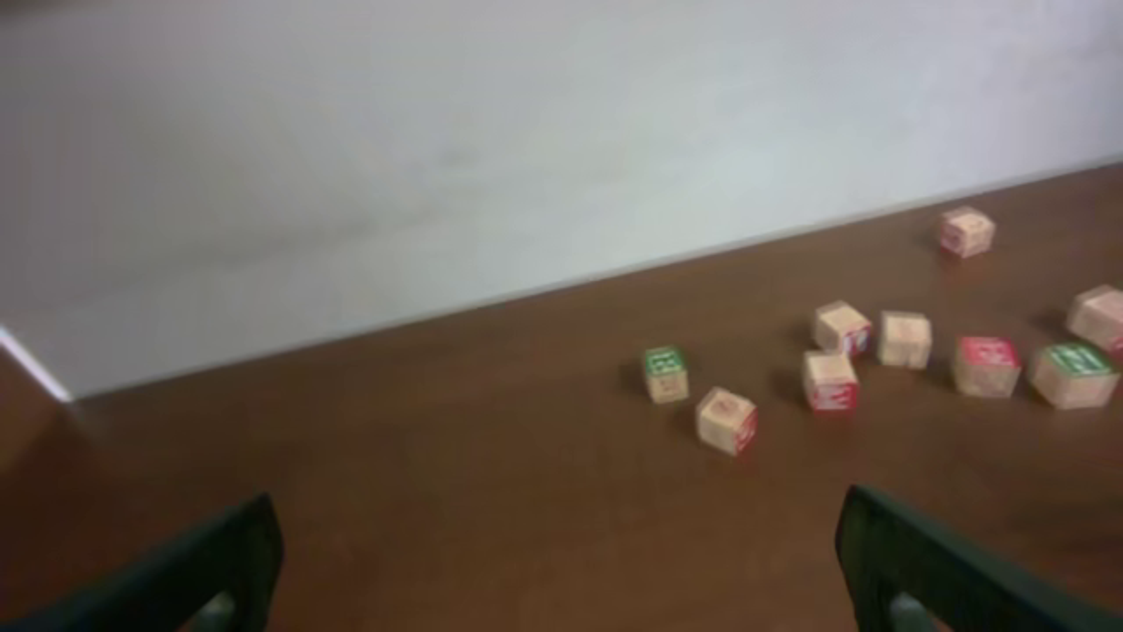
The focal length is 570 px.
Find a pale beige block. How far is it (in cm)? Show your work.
Location: (727, 411)
Edges: (697, 408), (753, 433)
Size in pixels = √((753 - 697)² + (433 - 408)²) = 61 px
Physical size ≈ 4.4 cm
Depth = focal length × physical size / size in pixels = 570 × 4.4 / 61 = 41.1 cm
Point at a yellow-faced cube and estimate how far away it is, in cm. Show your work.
Location: (906, 327)
Edges: (903, 365), (907, 313)
Size in pixels = √((907 - 903)² + (365 - 313)²) = 52 px
Physical size ≈ 4.2 cm
Depth = focal length × physical size / size in pixels = 570 × 4.2 / 52 = 46.0 cm
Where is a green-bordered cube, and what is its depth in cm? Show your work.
Location: (1074, 376)
Edges: (1074, 343), (1074, 408)
Size in pixels = 408 - 343 = 65 px
Physical size ≈ 4.6 cm
Depth = focal length × physical size / size in pixels = 570 × 4.6 / 65 = 40.3 cm
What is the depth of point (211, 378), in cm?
62.5
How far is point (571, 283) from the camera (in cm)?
64.6
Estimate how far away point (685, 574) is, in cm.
35.2
